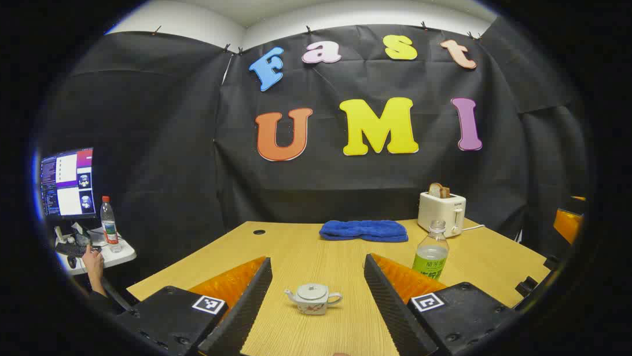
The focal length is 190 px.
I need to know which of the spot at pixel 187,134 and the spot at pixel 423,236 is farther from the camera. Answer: the spot at pixel 187,134
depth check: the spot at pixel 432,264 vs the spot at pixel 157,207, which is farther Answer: the spot at pixel 157,207
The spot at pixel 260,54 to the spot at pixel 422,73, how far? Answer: 98.4 centimetres
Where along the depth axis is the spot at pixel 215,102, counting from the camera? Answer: 91.4 centimetres
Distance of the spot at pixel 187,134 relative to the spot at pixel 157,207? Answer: 43.9 centimetres
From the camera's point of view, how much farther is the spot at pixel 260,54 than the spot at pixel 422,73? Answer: 26.3 centimetres
